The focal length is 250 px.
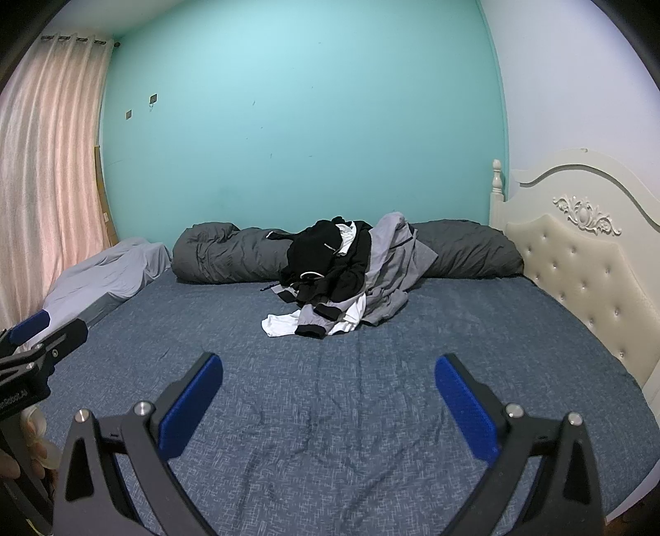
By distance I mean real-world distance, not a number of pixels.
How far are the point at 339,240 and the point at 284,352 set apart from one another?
0.476m

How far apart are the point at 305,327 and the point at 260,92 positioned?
133.1cm

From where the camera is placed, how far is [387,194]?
133.7 cm

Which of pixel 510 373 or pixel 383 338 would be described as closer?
pixel 510 373

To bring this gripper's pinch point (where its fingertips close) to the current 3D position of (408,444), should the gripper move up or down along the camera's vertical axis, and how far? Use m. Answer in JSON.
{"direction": "down", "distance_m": 0.297}

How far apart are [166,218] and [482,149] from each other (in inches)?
82.53

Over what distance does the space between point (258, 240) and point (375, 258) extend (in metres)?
0.573

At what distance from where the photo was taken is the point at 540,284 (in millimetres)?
852

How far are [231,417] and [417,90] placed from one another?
65.69 inches

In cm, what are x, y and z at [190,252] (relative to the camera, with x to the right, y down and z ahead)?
(-68.2, -15.1, 111.1)

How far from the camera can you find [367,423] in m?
0.487

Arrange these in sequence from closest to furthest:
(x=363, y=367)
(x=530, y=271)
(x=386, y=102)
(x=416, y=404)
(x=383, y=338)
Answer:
(x=416, y=404), (x=363, y=367), (x=383, y=338), (x=530, y=271), (x=386, y=102)

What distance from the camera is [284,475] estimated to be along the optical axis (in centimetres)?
37.4

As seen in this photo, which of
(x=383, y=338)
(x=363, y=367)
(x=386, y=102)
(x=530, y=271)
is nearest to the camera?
(x=363, y=367)

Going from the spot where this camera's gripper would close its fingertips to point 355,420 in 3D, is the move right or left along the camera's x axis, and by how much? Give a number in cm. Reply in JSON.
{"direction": "right", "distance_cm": 5.8}

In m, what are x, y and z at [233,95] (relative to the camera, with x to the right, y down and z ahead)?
(-0.570, -1.120, 1.127)

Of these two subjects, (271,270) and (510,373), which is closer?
(510,373)

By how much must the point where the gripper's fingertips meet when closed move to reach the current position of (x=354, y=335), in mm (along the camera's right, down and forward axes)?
(80, 128, 655)

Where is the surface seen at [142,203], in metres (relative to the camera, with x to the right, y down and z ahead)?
(-1.368, -0.586, 1.419)

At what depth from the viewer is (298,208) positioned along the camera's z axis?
1.406 meters

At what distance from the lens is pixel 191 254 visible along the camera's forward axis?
1108 mm

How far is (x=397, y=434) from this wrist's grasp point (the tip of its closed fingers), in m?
0.455

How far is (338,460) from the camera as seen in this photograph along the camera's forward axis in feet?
1.337

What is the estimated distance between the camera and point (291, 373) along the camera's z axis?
0.636 metres

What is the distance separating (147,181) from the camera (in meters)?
1.355

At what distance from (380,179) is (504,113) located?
97.2 cm

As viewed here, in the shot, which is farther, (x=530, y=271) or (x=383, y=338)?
(x=530, y=271)
